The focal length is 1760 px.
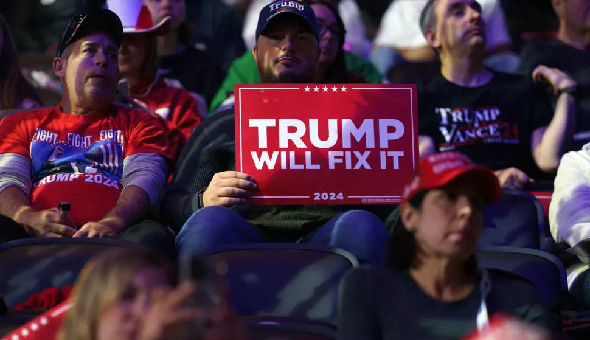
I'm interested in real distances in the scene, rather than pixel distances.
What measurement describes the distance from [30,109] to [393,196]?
188 centimetres

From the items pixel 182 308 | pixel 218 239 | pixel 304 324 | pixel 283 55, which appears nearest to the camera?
pixel 182 308

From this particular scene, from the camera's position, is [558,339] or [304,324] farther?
[304,324]

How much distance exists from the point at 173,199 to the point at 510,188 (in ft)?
5.52

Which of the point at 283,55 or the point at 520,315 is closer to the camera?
the point at 520,315

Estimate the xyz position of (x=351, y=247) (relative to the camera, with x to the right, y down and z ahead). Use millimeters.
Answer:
(198, 271, 6129)

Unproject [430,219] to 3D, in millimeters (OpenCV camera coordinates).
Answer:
(369, 134, 4777)

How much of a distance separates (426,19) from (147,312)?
7.41m

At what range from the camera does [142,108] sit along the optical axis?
8.44 metres

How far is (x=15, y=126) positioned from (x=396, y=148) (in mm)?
1686

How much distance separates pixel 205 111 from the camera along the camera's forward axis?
966cm

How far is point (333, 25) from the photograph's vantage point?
9.73 m

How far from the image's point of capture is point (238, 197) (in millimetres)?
6594

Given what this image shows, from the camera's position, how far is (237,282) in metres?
5.43

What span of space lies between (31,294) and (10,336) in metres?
1.19

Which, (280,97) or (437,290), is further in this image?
(280,97)

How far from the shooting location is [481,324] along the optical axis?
14.9ft

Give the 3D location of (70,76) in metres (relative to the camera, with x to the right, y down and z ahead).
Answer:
(-0.97, -0.40, 7.60)

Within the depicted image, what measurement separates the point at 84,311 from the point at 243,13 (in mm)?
10528

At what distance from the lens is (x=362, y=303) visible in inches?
184

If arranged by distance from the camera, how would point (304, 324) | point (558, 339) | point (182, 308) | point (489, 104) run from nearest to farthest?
point (182, 308) < point (558, 339) < point (304, 324) < point (489, 104)

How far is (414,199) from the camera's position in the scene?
16.0 ft

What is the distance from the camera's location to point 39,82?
1191 centimetres
